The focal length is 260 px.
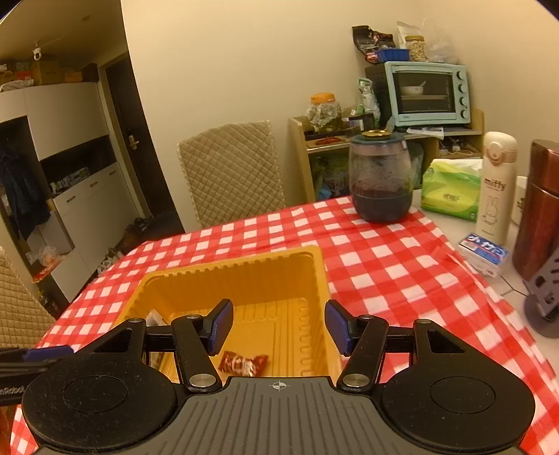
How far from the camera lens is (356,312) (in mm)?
308

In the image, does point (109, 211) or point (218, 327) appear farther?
point (109, 211)

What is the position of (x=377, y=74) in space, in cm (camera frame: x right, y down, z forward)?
(44.2, -75.4, 94.3)

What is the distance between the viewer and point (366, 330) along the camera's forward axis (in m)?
0.084

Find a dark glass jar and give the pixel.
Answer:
[381, 175]

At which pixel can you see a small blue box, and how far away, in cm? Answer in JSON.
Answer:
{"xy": [484, 250], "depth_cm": 29.8}

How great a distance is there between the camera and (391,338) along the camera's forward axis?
0.084 m

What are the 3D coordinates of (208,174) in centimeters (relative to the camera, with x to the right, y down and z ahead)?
(-31.8, -29.9, 111.2)

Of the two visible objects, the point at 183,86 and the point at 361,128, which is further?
the point at 183,86

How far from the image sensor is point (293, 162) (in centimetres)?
131.9

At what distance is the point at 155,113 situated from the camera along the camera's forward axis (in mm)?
1165

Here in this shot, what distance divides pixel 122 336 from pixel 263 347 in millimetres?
242

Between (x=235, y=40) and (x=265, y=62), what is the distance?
204 millimetres

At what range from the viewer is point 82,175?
7.016 feet

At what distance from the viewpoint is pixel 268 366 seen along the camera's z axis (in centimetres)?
26.9

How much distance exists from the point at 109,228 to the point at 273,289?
2705mm

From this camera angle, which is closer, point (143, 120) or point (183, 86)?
point (183, 86)

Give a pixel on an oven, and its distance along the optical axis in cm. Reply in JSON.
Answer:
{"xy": [428, 93], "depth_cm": 90.5}

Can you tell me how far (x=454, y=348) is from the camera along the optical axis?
6.6 centimetres

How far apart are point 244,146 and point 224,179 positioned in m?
0.173
